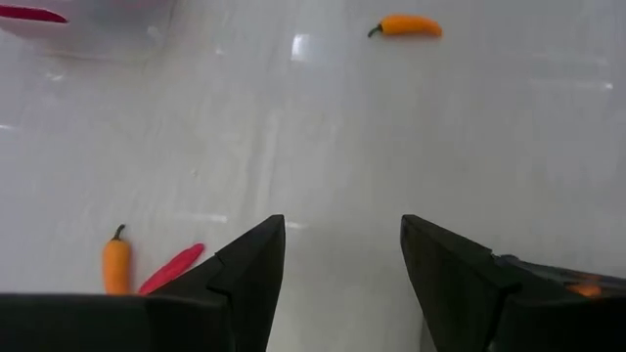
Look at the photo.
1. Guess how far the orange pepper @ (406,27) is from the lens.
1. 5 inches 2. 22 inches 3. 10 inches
3
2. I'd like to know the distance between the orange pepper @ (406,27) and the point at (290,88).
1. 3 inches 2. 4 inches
2
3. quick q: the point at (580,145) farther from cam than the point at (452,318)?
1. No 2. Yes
2
